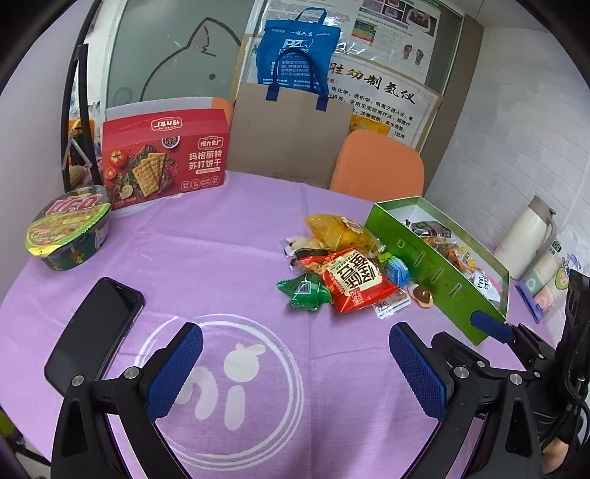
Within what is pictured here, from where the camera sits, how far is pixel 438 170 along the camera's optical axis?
0.984 meters

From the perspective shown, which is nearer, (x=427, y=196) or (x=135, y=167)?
(x=135, y=167)

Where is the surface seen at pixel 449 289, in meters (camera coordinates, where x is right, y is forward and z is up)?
(0.222, 0.273, -0.044)

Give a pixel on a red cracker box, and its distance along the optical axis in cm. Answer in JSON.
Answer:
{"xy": [163, 157], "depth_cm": 30.0}

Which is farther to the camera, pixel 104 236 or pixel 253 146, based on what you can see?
pixel 253 146

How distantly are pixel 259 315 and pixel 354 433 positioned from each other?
0.152 m

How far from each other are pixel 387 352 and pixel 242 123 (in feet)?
2.622

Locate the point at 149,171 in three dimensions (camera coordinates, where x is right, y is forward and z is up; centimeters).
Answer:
(-24.2, 29.8, 14.5)

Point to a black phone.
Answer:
(95, 332)

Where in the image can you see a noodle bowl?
(68,232)

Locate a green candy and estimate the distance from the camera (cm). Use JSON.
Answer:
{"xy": [304, 291], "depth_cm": 22.8}

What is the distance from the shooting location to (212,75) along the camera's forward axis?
0.763m

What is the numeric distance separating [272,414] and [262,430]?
1.7 centimetres

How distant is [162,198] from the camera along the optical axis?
343 mm

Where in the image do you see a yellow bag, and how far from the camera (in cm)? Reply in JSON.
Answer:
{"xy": [339, 228], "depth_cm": 28.6}

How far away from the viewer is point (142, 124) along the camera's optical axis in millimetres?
254

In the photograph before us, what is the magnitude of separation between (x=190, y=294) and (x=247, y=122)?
69.8 cm

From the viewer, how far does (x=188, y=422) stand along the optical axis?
5.16 inches

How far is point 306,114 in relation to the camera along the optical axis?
2.238ft

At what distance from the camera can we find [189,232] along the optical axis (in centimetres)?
29.4

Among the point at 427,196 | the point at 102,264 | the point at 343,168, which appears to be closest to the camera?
the point at 102,264

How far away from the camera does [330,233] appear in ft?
0.936

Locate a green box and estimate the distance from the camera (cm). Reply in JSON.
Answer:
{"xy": [435, 273], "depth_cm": 28.7}
